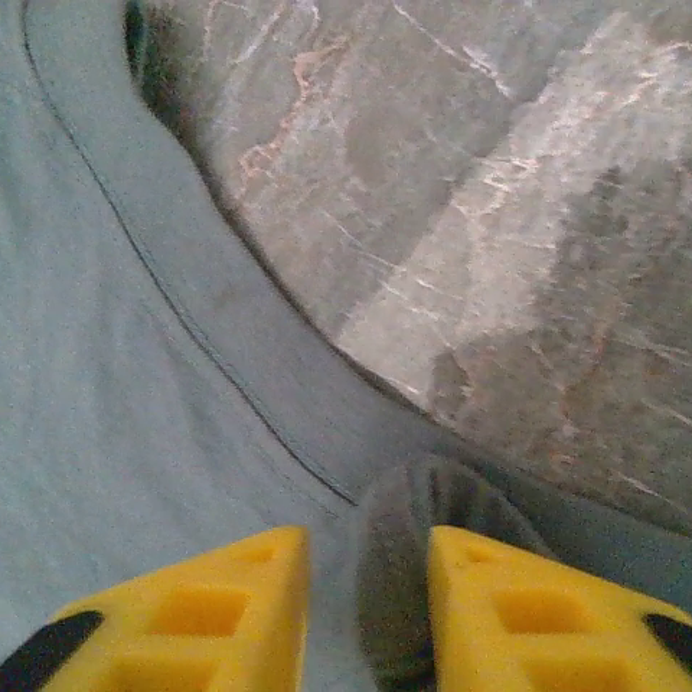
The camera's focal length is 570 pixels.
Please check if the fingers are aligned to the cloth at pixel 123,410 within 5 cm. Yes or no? No
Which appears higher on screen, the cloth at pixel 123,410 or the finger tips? The cloth at pixel 123,410
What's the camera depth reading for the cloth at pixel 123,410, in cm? 16 cm
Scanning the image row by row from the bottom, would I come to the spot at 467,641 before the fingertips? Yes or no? Yes
